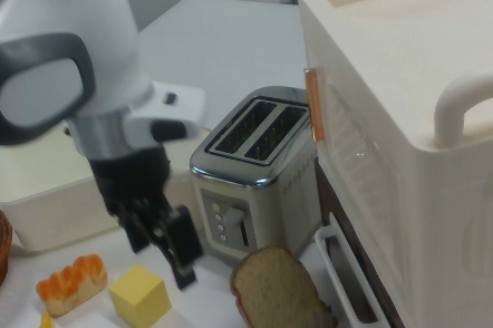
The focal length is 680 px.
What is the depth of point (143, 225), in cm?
66.6
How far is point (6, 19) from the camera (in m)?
0.528
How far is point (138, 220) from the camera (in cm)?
66.3
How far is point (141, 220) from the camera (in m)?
0.664
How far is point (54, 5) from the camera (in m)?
0.536
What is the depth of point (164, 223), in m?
0.626
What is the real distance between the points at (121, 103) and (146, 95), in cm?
2.7
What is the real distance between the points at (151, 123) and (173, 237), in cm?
11.3
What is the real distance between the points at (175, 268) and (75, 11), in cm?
27.8
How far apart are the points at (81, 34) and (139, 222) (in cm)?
20.8
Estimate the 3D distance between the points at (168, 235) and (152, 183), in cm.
5.1
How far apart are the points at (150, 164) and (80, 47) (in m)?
0.142
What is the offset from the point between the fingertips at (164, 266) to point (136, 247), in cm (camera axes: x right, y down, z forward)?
-3.1, -1.5, 2.8
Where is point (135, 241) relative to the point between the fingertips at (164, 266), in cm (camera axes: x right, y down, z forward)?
-3.2, -2.2, 2.5
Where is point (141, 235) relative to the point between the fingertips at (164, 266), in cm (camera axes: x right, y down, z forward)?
-2.6, -2.8, 2.8
